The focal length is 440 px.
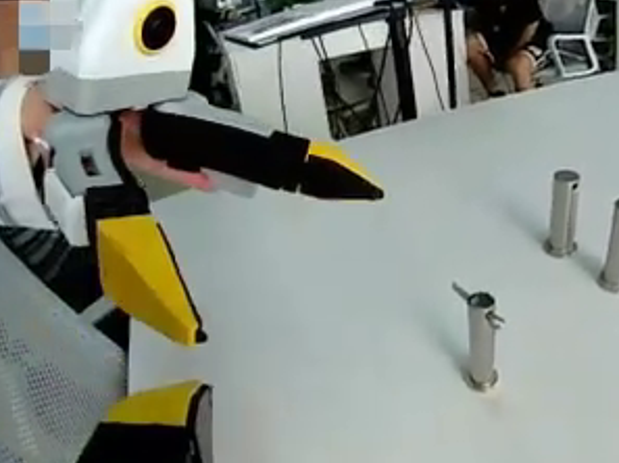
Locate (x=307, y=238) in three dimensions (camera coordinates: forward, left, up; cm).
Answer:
(40.1, 0.2, -0.7)

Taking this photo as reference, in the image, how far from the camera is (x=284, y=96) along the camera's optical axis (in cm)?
197.6

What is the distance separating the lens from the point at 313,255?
37.6cm

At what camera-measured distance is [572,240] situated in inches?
11.28

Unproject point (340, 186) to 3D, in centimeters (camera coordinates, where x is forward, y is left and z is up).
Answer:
(23.7, -1.7, 2.4)

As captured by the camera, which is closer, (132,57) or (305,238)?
(132,57)

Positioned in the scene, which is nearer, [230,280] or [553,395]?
[553,395]

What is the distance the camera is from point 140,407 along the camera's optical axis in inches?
3.88

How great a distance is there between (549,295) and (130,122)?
0.284 meters

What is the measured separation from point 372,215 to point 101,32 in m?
0.295

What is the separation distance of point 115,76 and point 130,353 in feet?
0.713

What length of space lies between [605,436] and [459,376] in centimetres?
9.1

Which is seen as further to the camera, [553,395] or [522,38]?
[522,38]

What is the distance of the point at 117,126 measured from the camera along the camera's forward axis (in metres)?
0.189

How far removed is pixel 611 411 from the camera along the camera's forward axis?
0.178 m

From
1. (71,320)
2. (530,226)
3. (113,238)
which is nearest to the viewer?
(113,238)

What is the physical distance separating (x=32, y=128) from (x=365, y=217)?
29.4cm

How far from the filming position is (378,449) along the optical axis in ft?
0.683

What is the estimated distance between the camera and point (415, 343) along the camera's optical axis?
266 millimetres

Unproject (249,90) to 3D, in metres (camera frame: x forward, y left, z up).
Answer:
(1.975, 0.298, 0.643)

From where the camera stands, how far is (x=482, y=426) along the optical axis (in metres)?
0.202

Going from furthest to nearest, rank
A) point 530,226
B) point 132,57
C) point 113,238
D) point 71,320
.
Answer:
point 530,226 > point 71,320 > point 132,57 > point 113,238

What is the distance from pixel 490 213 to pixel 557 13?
2574 millimetres
